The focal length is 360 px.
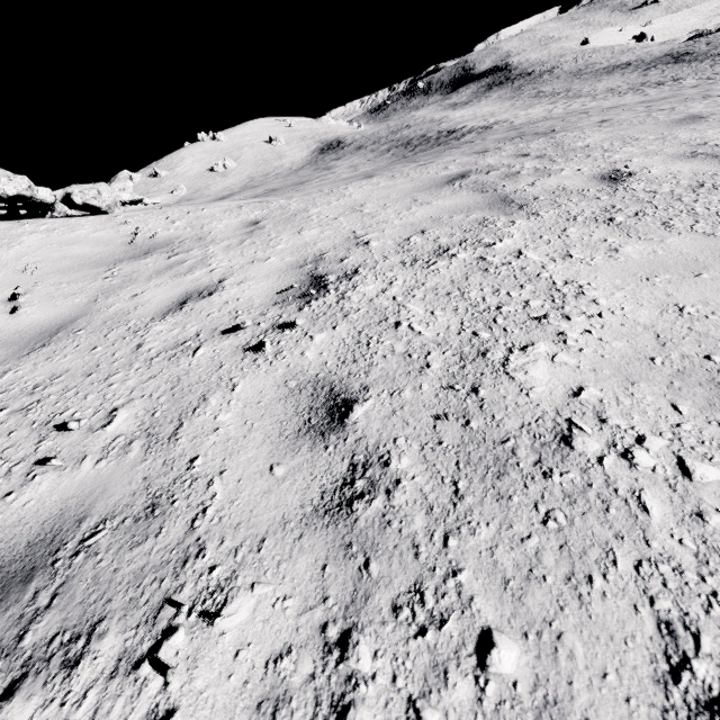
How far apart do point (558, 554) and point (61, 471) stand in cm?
184

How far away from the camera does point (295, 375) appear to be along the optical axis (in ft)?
5.73

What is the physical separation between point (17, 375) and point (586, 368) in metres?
3.28

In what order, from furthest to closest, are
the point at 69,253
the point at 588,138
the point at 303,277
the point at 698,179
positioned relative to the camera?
the point at 588,138
the point at 69,253
the point at 698,179
the point at 303,277

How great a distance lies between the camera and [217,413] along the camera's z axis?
162 centimetres

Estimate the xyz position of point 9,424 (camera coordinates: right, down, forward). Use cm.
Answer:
(-184, 34, 189)

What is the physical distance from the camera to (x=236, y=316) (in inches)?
96.3

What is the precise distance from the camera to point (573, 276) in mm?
2049

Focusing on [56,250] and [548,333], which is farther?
[56,250]

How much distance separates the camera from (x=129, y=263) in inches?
159

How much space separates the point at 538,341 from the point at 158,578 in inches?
65.1

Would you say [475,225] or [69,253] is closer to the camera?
[475,225]

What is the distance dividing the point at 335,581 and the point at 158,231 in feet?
16.9

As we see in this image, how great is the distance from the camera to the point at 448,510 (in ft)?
3.41

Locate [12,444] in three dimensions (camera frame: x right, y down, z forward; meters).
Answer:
(-1.67, 0.41, 1.73)

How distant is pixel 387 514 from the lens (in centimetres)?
106

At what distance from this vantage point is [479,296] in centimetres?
204

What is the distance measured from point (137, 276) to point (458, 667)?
4.25 meters

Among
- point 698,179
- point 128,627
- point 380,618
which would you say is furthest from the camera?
point 698,179

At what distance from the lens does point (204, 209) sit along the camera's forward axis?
538cm

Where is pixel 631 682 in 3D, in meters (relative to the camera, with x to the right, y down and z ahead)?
(0.53, 0.62, 0.70)

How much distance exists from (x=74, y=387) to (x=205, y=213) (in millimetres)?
3997

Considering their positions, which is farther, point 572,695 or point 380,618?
point 380,618
